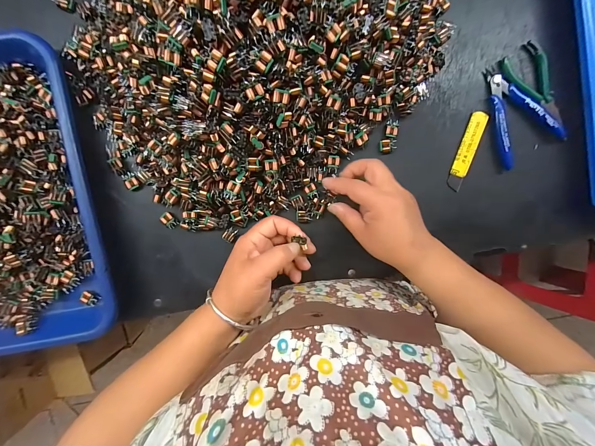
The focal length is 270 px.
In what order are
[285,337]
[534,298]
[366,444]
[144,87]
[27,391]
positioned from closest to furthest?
[366,444] < [285,337] < [144,87] < [27,391] < [534,298]

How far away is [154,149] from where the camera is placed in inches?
11.22

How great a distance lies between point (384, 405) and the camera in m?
0.172

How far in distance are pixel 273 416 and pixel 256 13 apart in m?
0.308

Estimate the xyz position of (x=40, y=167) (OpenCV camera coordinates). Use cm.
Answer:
(-28.5, -6.1, 29.4)

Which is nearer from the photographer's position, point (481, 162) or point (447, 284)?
point (447, 284)

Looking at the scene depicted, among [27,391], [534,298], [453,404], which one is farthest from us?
[534,298]

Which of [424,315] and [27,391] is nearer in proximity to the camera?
[424,315]

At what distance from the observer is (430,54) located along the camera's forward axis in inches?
12.35

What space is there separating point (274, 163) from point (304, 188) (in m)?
0.058

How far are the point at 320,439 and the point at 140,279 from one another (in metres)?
0.281

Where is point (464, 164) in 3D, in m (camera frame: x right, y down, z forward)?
(0.209, -0.074, 0.333)

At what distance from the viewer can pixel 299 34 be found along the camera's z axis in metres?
0.237

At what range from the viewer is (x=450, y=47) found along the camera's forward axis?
1.052 feet

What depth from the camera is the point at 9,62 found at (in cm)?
28.6

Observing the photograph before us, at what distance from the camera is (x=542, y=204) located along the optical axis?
34.1 cm

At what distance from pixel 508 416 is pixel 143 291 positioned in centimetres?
37.2

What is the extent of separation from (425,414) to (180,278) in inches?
11.36

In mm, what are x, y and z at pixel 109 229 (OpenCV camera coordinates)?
(-219, 8, 310)

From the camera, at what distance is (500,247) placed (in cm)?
34.9

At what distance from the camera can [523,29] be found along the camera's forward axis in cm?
32.0

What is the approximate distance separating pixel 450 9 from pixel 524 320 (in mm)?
366
